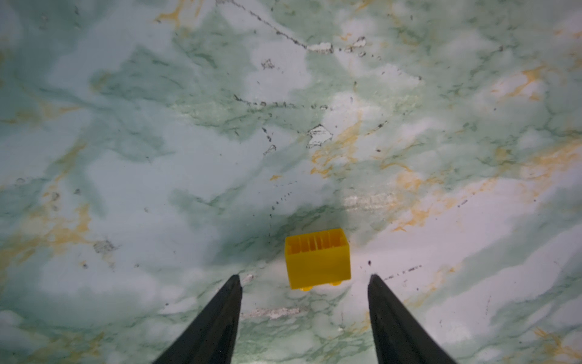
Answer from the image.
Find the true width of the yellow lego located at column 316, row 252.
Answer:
3.1 cm
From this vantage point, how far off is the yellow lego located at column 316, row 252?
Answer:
9.8 cm
